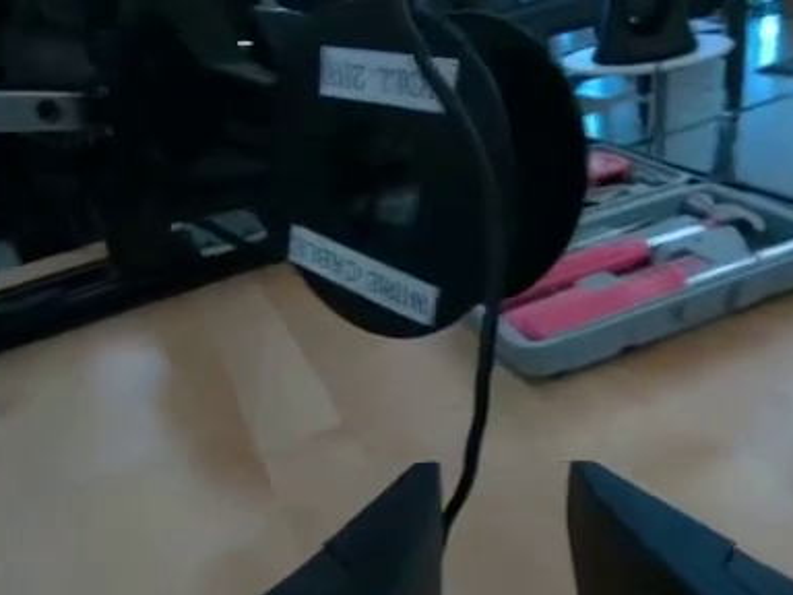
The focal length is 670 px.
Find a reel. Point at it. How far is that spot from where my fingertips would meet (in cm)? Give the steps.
Where the fingertips would meet: at (507, 487), depth ~ 10.9 cm
Reel: at (378, 213), depth ~ 14.1 cm
Ahead = object depth - fingertip depth = 14.1 - 10.9 = 3.2 cm
Right of the fingertips ~ -2.4 cm
Down from the fingertips ~ -5.2 cm
Distance = sqrt(ahead**2 + right**2 + down**2) = sqrt(3.2**2 + (-2.4)**2 + (-5.2)**2) = 6.6 cm
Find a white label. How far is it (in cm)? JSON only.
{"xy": [378, 282], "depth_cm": 14.5}
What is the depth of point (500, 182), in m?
0.124
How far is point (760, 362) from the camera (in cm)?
31.8
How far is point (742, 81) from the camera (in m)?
2.910
